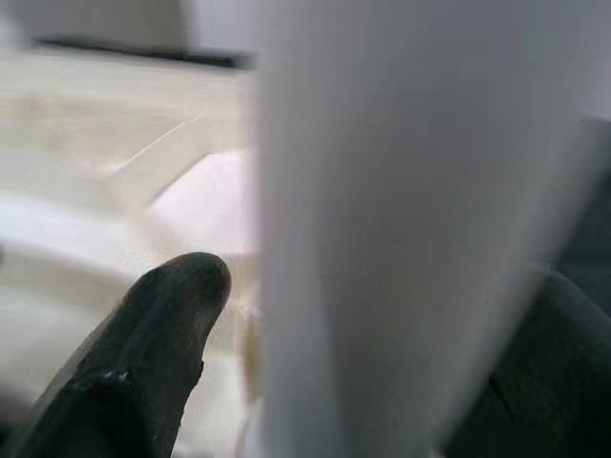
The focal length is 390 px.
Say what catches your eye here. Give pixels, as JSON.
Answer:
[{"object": "leg", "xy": [402, 230]}]

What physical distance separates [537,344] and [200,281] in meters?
0.065

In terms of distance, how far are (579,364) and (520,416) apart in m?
0.018

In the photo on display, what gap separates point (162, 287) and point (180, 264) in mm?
20

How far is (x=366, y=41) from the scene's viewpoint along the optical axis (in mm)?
75

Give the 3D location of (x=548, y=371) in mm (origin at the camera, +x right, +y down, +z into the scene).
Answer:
(40, 24, 64)

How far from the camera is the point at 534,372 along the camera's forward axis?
6.5 centimetres

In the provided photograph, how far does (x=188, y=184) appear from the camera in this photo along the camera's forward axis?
0.221m

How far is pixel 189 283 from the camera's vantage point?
0.254ft

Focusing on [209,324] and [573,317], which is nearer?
[573,317]

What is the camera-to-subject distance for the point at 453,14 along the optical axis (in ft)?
0.222

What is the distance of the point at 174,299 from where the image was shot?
7.0 centimetres

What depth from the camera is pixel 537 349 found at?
0.212 ft

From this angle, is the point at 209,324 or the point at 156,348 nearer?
the point at 156,348

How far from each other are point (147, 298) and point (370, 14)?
0.215ft

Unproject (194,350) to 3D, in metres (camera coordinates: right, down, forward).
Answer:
(-0.023, 0.025, 0.078)

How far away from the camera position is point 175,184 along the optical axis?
219 millimetres
